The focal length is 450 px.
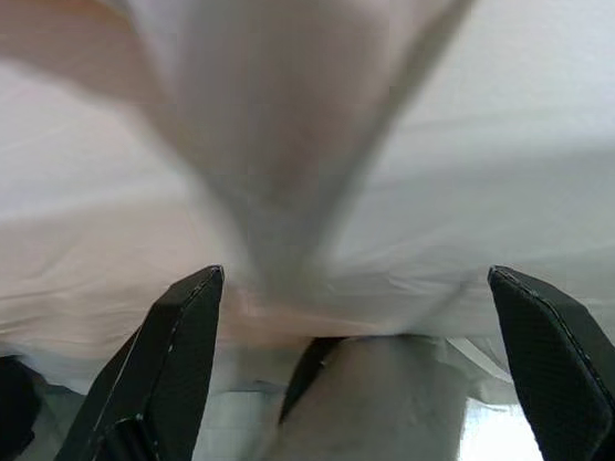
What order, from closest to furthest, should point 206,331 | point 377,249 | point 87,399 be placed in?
point 87,399 → point 206,331 → point 377,249

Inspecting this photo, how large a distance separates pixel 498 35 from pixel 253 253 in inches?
3.73

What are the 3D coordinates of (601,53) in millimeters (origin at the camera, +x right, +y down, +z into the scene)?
(71, -43, 105)

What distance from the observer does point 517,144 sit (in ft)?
0.353

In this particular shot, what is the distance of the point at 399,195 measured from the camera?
11.8cm

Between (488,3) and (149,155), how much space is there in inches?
4.15

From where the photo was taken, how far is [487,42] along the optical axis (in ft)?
0.367

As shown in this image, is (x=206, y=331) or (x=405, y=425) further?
(x=405, y=425)

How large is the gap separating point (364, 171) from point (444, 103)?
0.027 meters

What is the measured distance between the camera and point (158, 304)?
0.087 m

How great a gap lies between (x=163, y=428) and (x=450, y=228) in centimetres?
8.7

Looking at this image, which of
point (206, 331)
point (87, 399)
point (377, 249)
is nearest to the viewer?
point (87, 399)

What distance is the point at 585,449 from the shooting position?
7.1 cm

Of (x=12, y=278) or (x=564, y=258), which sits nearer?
(x=564, y=258)

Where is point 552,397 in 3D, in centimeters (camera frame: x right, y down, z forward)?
(4.5, 3.1, 8.1)

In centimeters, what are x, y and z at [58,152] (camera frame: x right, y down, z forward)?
(-8.4, -2.7, 15.1)

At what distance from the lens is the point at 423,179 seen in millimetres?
115

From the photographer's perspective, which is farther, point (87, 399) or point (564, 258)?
point (564, 258)

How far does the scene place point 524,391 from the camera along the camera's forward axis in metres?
0.093

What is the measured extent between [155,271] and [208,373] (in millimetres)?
65

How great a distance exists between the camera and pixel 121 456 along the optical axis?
0.217ft

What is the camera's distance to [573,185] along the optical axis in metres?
0.110

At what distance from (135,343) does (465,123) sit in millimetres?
88
